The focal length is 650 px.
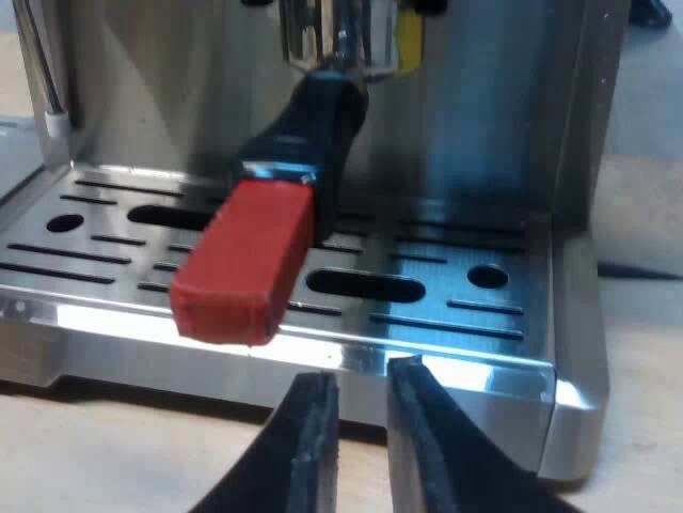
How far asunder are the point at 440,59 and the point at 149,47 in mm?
145

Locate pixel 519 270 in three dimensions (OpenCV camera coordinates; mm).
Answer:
(82, 1, 318)

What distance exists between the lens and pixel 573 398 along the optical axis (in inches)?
10.05

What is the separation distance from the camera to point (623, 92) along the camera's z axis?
1.398 feet

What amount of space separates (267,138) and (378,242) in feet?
0.508

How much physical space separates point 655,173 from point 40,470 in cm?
33.5

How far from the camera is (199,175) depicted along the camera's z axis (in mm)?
370

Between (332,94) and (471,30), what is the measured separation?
10.7cm

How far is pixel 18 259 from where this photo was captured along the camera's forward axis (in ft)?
1.062

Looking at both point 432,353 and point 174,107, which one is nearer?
point 432,353

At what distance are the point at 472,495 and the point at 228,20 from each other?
288 mm

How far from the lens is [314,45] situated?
0.240m

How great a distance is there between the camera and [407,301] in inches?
12.17

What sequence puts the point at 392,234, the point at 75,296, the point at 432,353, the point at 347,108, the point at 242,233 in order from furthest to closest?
the point at 392,234 → the point at 75,296 → the point at 432,353 → the point at 347,108 → the point at 242,233

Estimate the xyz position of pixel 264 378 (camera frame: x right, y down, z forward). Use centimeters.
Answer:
(-3.6, 4.6, 27.3)

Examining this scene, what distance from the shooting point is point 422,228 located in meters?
0.348

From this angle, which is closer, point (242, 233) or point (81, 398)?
point (242, 233)

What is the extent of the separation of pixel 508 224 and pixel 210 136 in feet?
0.548

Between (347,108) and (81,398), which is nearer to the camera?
(347,108)

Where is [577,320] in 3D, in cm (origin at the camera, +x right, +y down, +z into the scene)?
(10.1, 2.3, 29.3)

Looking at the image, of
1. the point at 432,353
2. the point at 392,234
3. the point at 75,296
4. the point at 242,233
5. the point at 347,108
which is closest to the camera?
the point at 242,233

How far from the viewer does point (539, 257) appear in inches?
13.02

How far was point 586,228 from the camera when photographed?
1.146ft
